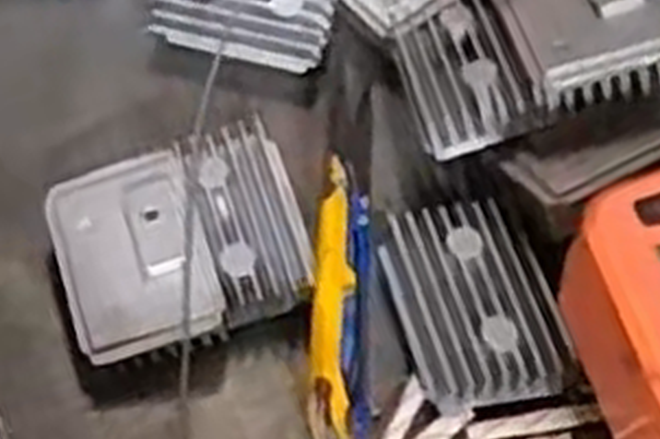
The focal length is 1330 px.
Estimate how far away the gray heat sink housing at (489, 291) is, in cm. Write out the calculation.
Edge pixels: (445, 203), (514, 407)
True span: about 4.8 cm
Apparent span = sqrt((514 - 445)^2 + (407 - 203)^2) = 215 px
Depth = focal length * true span / apparent span = 1330 * 4.8 / 215 = 29.7 cm
